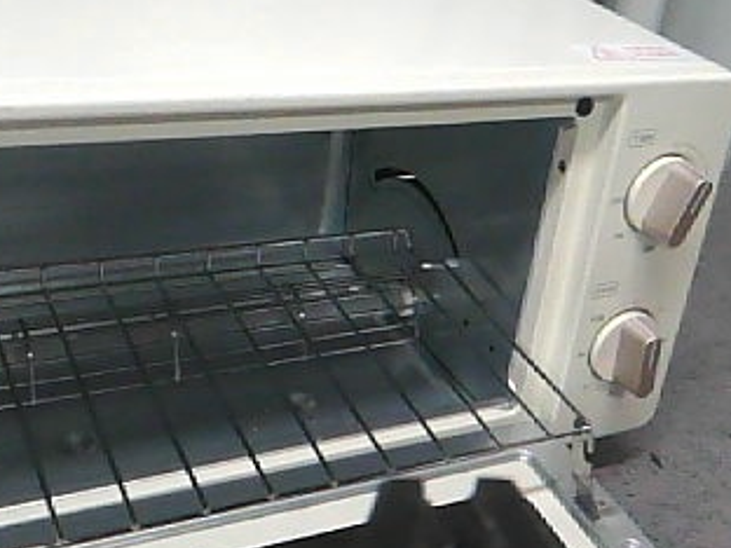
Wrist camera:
What's the z-distance of pixel <376, 406> from the camera? A rough figure will do. -> around 506 mm
camera to pixel <270, 188> distance pls
A rough figure will do. -> around 617 mm
Work out whether pixel <680, 364> or pixel <413, 115> is the more distant one. -> pixel <680, 364>
distance camera pixel <366, 401>
A rough figure will do. -> around 508 mm
Please tell me the depth of pixel <324, 209> as seen from the camera. A rough figure will do. -> around 637 mm
From the camera, how far is pixel <657, 324>? A rough figure will do. -> around 502 mm
Give the 3D distance separating pixel <376, 406> and pixel <413, 115>. A rough figure will do. -> around 153 mm
